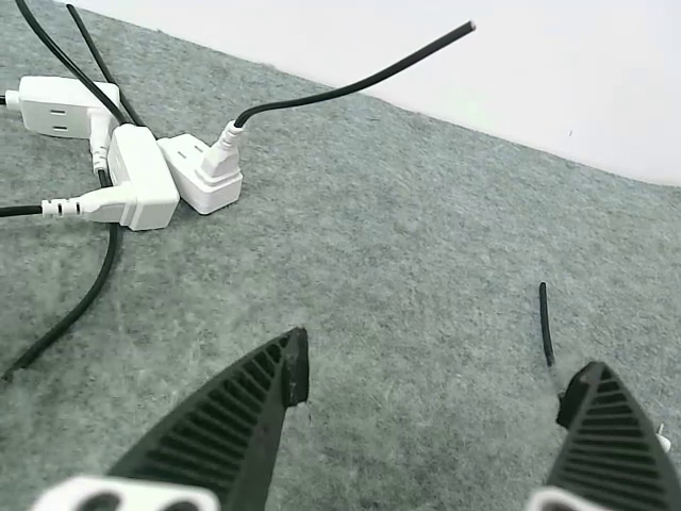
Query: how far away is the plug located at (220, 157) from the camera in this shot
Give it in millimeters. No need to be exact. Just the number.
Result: 241
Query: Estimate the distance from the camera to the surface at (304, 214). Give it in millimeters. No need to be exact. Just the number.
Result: 283
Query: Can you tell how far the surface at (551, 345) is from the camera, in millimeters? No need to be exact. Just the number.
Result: 275
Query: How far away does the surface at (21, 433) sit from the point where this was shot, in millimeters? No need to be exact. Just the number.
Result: 177
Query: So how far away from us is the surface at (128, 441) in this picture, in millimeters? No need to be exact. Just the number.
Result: 184
